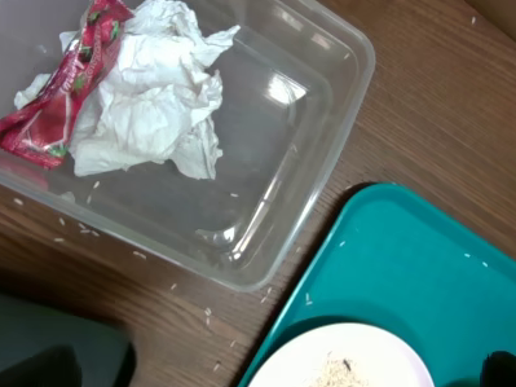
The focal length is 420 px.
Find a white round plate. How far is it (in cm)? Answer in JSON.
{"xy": [360, 342], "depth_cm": 37.7}
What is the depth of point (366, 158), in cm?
38.8
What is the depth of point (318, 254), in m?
0.362
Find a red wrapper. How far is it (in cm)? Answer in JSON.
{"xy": [31, 133], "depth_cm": 29.3}
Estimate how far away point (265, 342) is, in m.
0.359
